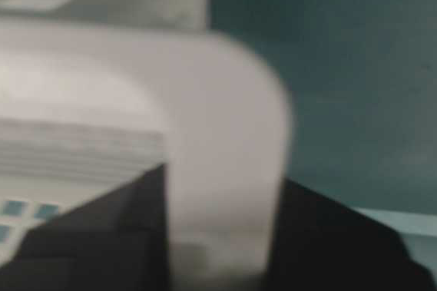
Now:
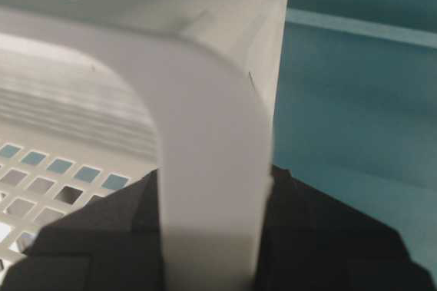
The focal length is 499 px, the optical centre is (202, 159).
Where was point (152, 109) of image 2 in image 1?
moved
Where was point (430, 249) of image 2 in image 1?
out of view
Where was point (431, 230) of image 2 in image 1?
out of view
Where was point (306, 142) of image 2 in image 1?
out of view
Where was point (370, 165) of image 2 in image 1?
out of view
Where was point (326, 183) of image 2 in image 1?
out of view
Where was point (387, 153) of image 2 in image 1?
out of view
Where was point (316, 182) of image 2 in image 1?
out of view
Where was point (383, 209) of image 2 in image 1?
out of view
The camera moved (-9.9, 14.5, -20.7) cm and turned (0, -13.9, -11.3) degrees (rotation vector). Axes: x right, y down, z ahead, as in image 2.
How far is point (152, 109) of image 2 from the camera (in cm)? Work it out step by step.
In image 1: it moved, so can't triangulate
Depth by eye ≈ 7.9 cm
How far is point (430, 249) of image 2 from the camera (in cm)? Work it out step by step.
In image 1: out of view, so can't triangulate
Depth by eye ≈ 53.8 cm
